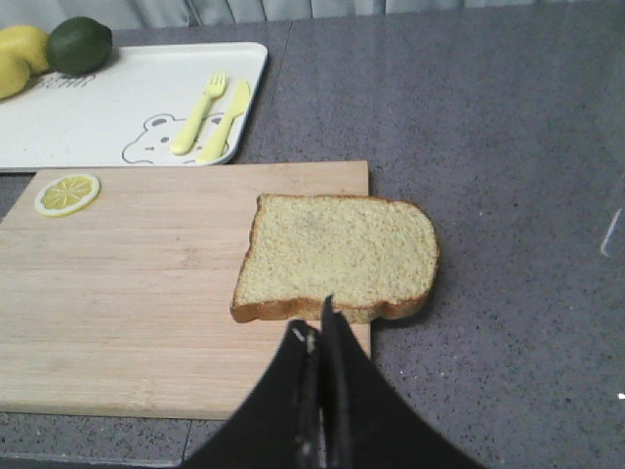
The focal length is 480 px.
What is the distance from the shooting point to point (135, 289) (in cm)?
36.6

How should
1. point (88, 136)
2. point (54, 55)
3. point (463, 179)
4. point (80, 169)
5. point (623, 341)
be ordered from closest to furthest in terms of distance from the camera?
1. point (623, 341)
2. point (463, 179)
3. point (80, 169)
4. point (88, 136)
5. point (54, 55)

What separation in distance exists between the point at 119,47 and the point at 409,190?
0.507 meters

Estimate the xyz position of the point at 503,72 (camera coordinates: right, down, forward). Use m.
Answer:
(0.222, -0.172, 0.556)

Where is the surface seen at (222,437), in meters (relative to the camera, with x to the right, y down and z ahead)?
(-0.012, 0.030, 0.068)

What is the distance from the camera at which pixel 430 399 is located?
0.302 m

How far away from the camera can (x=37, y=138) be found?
0.548 metres

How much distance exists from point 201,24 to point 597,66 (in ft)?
1.764

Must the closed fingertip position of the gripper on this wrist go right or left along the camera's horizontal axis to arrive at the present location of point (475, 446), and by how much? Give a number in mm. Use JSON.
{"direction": "right", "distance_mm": 93}

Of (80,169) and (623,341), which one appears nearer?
(623,341)

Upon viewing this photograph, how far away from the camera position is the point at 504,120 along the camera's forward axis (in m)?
0.492

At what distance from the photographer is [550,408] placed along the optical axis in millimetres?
290

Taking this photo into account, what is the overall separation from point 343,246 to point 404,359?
89 millimetres

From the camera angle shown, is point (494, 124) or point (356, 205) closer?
point (356, 205)

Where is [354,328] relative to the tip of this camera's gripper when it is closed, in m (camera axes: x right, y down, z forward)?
(0.028, 0.039, 0.207)

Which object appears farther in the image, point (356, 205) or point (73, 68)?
point (73, 68)

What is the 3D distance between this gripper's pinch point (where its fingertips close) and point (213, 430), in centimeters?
21.8

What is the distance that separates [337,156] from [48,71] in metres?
0.447

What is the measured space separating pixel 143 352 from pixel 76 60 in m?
0.454

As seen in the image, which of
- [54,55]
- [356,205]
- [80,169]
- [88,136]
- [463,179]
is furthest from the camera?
[54,55]

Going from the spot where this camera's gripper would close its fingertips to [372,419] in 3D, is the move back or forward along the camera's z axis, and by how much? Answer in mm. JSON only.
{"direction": "back", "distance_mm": 45}

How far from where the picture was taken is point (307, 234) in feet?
1.206

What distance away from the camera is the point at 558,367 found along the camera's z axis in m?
0.307

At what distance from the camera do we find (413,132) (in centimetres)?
49.4

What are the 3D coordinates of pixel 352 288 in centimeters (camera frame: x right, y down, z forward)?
(2.9, 4.5, 32.7)

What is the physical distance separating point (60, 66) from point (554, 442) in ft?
2.177

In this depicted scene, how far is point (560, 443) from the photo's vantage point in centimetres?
27.6
